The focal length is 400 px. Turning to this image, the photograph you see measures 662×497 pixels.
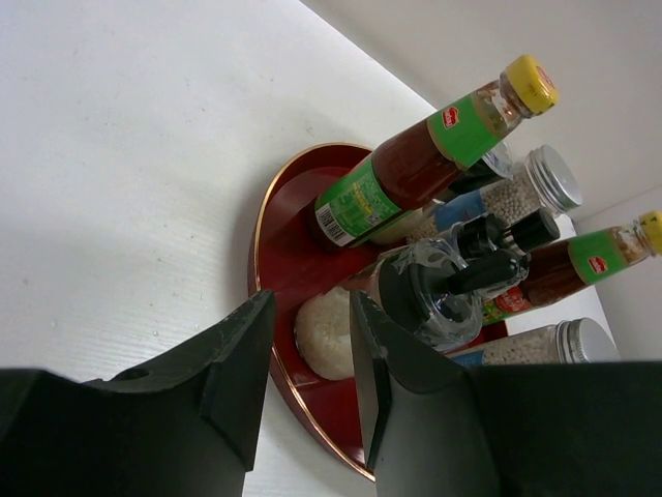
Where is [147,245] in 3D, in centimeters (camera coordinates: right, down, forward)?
(-10.7, -0.5, 24.4)

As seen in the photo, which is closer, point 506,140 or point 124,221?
point 124,221

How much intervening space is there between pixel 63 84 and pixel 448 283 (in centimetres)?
26.5

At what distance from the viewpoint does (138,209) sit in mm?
250

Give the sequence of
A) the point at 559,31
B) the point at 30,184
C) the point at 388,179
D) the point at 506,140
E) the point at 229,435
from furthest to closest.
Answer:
the point at 506,140 → the point at 559,31 → the point at 388,179 → the point at 30,184 → the point at 229,435

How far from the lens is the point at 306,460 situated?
253 mm

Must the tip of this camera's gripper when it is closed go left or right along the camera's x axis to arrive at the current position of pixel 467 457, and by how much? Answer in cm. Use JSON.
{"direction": "right", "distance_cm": 1.9}

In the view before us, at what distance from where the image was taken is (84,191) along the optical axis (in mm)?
234

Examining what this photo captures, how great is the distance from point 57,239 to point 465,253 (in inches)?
10.24

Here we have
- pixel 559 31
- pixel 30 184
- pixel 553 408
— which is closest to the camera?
pixel 553 408

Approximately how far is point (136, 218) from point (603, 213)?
94.4 cm

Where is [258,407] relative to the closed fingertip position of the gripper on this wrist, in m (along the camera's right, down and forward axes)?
(-0.015, 0.031, -0.025)

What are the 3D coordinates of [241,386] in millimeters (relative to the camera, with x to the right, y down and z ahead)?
(-20, 33, 100)

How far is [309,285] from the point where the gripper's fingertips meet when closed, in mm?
160

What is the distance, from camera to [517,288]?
1.131ft

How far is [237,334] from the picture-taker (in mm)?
99

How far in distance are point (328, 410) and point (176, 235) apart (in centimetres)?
15.4

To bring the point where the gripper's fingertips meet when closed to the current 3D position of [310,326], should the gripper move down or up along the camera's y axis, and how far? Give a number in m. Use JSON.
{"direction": "down", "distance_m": 0.032}

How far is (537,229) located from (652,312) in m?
0.657

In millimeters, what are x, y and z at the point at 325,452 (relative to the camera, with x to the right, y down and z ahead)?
(1, 130, 263)

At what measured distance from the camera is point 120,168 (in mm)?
253

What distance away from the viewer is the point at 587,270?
312mm

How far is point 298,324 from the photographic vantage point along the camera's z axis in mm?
280

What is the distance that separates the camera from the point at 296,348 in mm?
279

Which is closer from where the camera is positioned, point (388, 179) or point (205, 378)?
point (205, 378)

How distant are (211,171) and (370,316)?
22.3 centimetres

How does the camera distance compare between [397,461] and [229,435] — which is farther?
[229,435]
